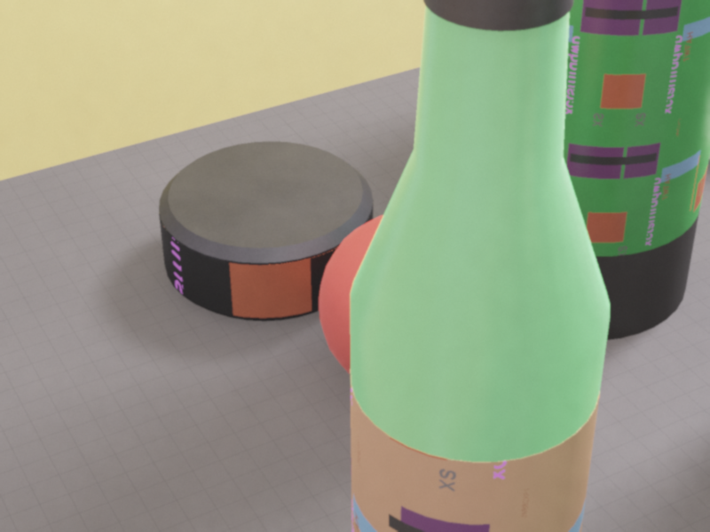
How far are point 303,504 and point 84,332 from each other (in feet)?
0.412

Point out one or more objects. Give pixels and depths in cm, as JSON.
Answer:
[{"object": "can", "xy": [259, 227], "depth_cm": 52.2}]

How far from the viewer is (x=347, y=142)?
25.18 inches

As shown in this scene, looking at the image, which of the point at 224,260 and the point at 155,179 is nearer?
the point at 224,260

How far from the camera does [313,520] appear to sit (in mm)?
448

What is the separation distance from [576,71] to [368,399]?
7.25 inches

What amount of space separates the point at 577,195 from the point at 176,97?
0.485 metres

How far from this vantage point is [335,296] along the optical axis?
1.542 ft

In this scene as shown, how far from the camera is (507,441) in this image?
0.996 feet

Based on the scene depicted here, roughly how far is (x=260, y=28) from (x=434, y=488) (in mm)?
648

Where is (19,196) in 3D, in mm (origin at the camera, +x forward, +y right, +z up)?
(604, -148, 31)

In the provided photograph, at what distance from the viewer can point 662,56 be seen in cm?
45.1

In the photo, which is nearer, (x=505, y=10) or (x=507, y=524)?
(x=505, y=10)

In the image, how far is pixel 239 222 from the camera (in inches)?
20.67

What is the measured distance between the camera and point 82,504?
1.490 ft

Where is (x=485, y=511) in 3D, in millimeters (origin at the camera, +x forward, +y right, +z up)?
(316, 30, -57)

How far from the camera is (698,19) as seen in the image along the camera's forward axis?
449 millimetres

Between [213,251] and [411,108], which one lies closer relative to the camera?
[213,251]
